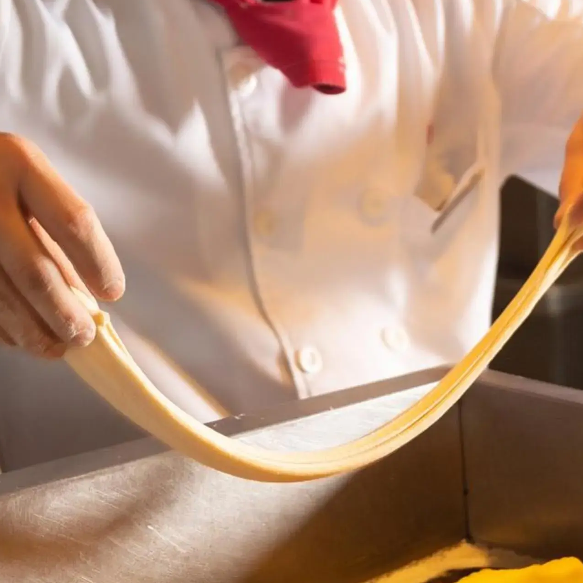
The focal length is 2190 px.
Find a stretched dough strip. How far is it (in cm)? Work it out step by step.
Pixel: (317, 462)
Endpoints: (128, 417), (563, 270)
Span in the image = sqrt((563 - 128)^2 + (417 - 270)^2) = 459 px
Physical span ≈ 33.4 cm
Distance = focal length * physical span / span in the image = 2190 * 33.4 / 459 = 159.4 cm
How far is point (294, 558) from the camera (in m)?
1.773
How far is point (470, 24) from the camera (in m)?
2.237
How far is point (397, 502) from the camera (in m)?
1.843
